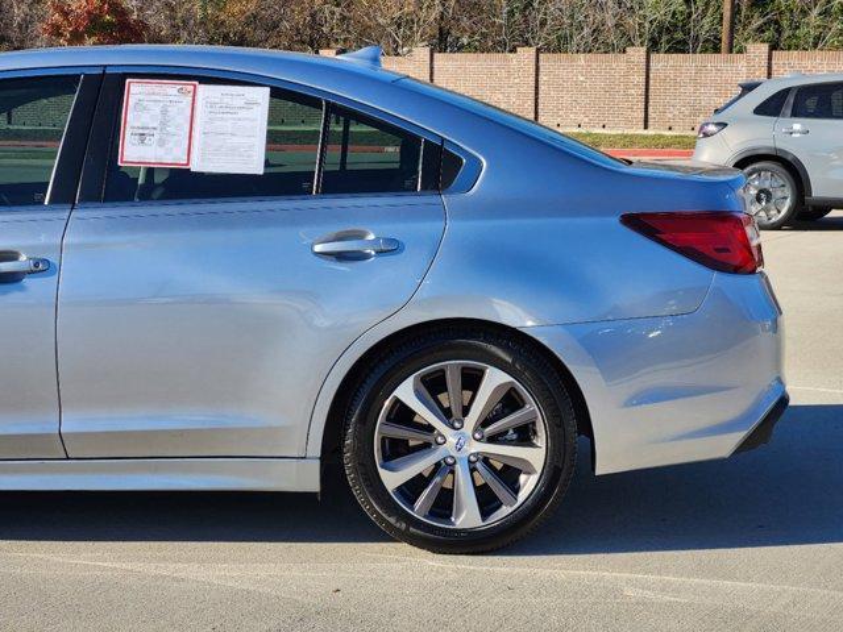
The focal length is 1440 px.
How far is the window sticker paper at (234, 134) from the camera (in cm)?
491.8
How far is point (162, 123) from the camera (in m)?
4.949
